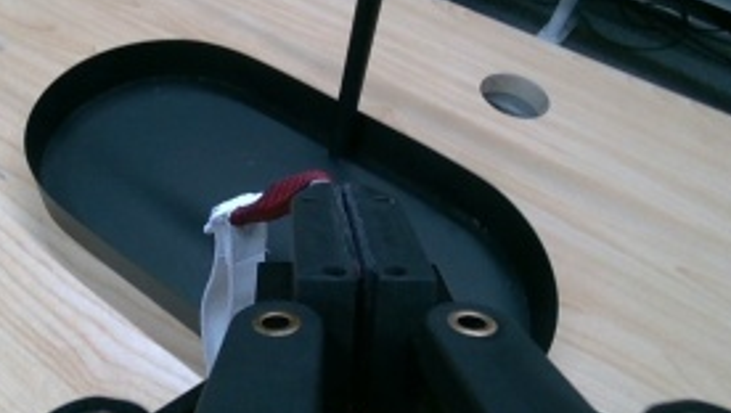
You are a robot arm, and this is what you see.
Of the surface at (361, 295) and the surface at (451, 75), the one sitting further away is the surface at (451, 75).
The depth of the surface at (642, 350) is 30.5 centimeters.
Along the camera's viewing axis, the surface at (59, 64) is 36.6 centimeters out.
